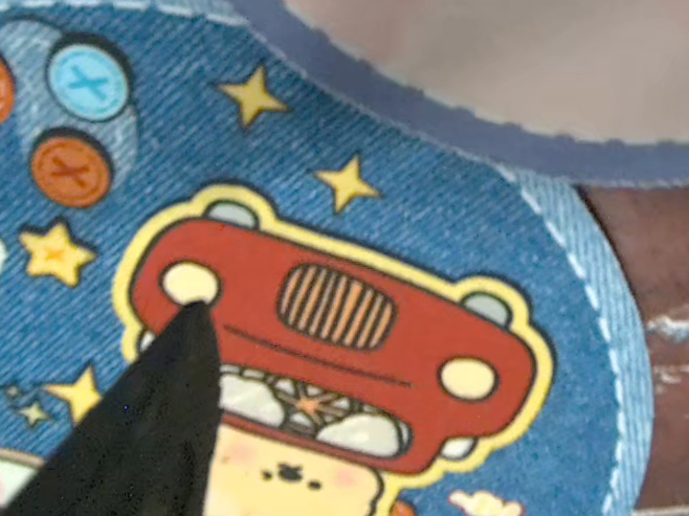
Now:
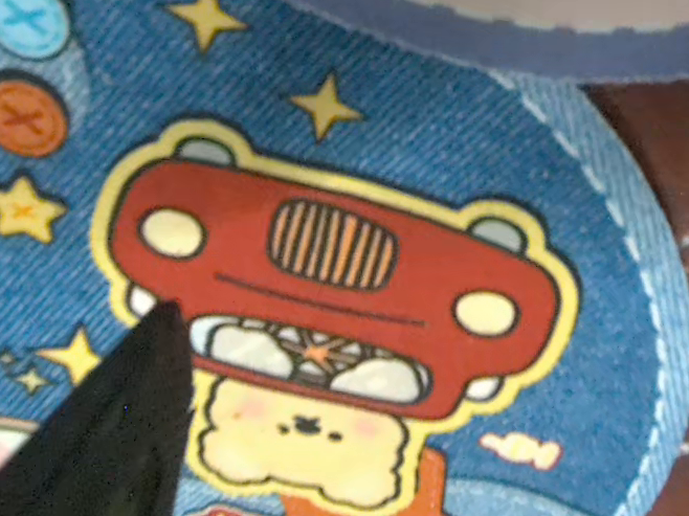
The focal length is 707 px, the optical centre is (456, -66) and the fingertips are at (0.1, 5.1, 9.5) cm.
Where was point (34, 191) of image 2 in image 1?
[68, 237]
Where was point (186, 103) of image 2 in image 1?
[222, 170]
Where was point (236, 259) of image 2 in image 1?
[246, 313]
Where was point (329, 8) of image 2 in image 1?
[363, 101]
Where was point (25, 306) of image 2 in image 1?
[40, 342]
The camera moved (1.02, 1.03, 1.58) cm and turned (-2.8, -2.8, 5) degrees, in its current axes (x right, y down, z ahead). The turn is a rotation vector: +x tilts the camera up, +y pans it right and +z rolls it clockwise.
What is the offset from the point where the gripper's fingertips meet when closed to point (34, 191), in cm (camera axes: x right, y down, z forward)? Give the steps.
In image 1: (68, 237)
Lens distortion: small
Without the rotation = (68, 237) rotated by (2.8, 2.8, -5) degrees = (144, 220)
Disparity in x = 144 - 34 = 110 px
Pixels from centre = 144 - 456 = -312 px
Depth = (focal length · move right - pixels from centre · move ahead) / disparity = (707 · 1.02 - (-312) · 1.58) / 110 = (721.14 - (-492.96)) / 110 = 1214.1 / 110 = 11.0 cm
Right of the camera ≈ -6.6 cm
Down from the camera ≈ 3.7 cm
Offset = (right, down, depth) - fingertips = (-6.6, 3.7, 11.0) - (0.1, 5.1, 9.5) = (-6.7, -1.4, 1.5) cm
Is that point where the fingertips would close? no
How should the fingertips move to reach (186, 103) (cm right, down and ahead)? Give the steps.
In image 1: (222, 170)
Lens distortion: small
Without the rotation = (222, 170) rotated by (2.8, 2.8, -5) degrees = (282, 147)
Disparity in x = 282 - 186 = 96 px
Pixels from centre = 282 - 456 = -174 px
Depth = (focal length · move right - pixels from centre · move ahead) / disparity = (707 · 1.02 - (-174) · 1.58) / 96 = (721.14 - (-274.92)) / 96 = 996.06 / 96 = 10.4 cm
Right of the camera ≈ -4.0 cm
Down from the camera ≈ 2.3 cm
Offset = (right, down, depth) - fingertips = (-4.0, 2.3, 10.4) - (0.1, 5.1, 9.5) = (-4.1, -2.8, 0.9) cm
Is that point where the fingertips would close? no
